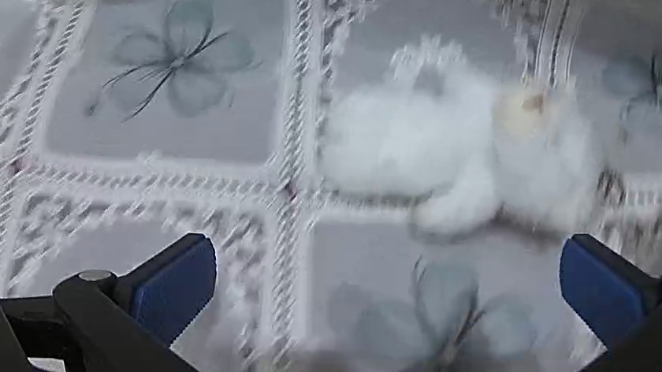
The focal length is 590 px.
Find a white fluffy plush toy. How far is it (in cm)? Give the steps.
Location: (479, 147)
Endpoints: (321, 152), (598, 148)
Size in pixels = √((598 - 321)² + (152 - 148)²) = 277 px
True size ≈ 11.4 cm
Depth = focal length · true size / size in pixels = 590 · 11.4 / 277 = 24.3 cm
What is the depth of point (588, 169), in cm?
22.8
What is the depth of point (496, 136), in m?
0.22
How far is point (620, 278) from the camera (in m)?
0.10
